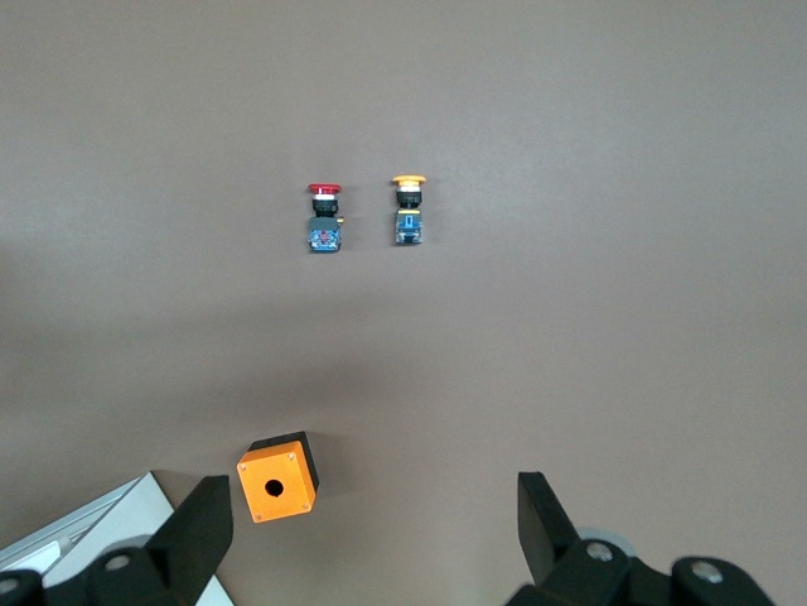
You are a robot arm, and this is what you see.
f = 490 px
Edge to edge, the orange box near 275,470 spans 9 cm.
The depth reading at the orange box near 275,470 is 58 cm.
